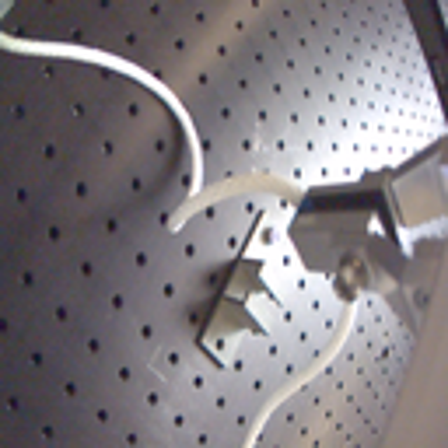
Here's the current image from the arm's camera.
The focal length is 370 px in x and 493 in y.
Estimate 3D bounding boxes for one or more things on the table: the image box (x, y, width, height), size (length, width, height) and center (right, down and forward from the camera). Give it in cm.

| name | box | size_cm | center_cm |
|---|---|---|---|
| metal bracket | [200, 214, 94, 154] | [10.1, 5.2, 2.9] | [3.1, 3.7, 26.3] |

